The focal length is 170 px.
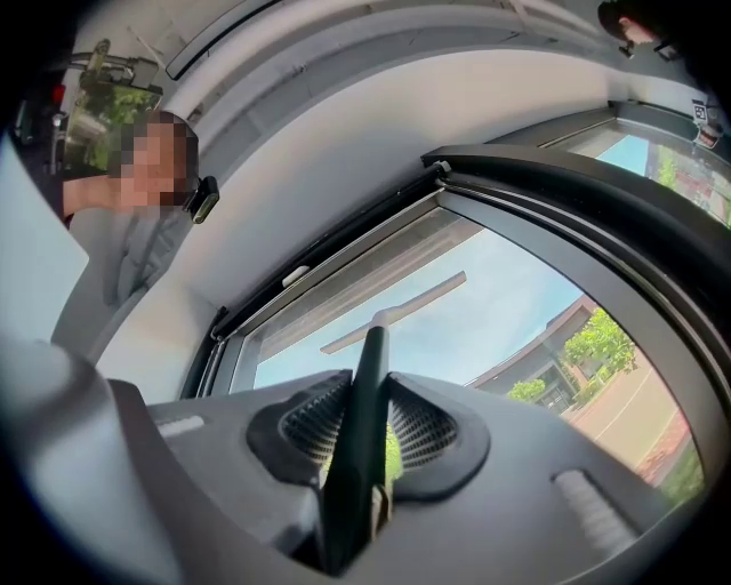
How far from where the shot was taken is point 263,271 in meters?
0.514

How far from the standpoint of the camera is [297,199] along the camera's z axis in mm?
414

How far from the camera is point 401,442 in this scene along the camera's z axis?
3.32 inches

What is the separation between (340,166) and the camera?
388 mm

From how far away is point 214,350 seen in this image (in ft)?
1.365

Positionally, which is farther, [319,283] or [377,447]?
[319,283]

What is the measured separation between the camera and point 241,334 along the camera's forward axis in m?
0.520

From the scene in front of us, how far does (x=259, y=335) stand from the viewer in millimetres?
530

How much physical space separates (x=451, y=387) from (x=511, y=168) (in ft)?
1.013

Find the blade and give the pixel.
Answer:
(394, 312)

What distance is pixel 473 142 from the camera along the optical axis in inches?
15.03

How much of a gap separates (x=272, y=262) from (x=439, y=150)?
22.72 inches

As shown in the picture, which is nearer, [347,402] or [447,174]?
[347,402]

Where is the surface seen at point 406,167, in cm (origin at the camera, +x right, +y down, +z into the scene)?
(9.9, -33.6, 41.5)

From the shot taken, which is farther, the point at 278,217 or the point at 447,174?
the point at 278,217

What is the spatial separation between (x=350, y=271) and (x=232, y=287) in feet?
1.430

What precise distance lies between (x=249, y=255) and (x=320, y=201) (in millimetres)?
275

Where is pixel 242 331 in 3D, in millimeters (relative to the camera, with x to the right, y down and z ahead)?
(-437, 143, 515)
